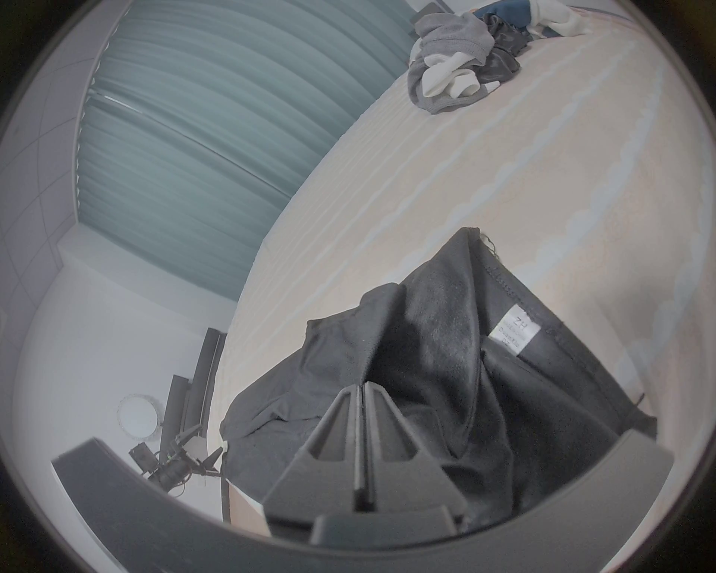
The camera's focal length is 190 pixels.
The range from the camera to point (x=213, y=314) is 199.1 cm.
The range from the camera to point (x=236, y=281) is 203.9 cm.
The range from the camera to point (x=228, y=140) is 105.0 cm.
The range from the camera to point (x=443, y=181) is 17.8 cm.
The range from the camera to point (x=229, y=138) is 104.2 cm.
The range from the camera to point (x=279, y=306) is 41.6 cm.
Looking through the camera, point (x=271, y=188) is about 138.1 cm away.
